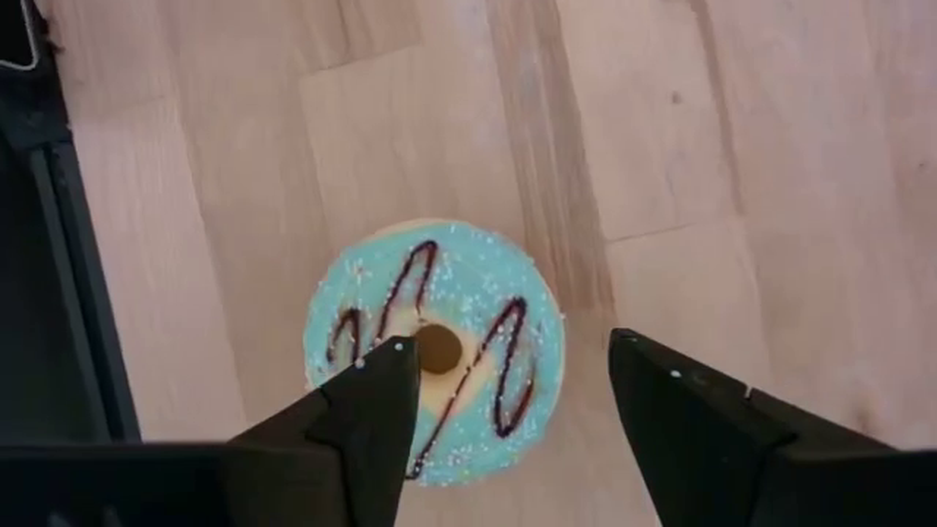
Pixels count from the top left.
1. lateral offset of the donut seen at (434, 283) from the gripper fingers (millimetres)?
22 mm to the left
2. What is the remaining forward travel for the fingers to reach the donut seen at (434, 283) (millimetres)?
roughly 34 mm
